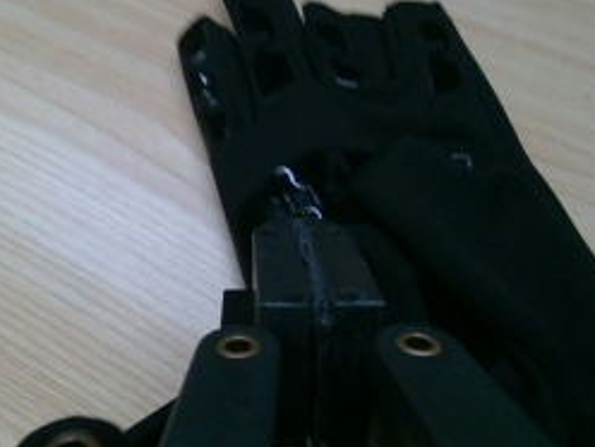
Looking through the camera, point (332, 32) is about 184 mm away.
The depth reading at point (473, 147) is 160 mm.
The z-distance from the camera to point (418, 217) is 126 mm.
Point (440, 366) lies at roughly 68 mm from the camera.
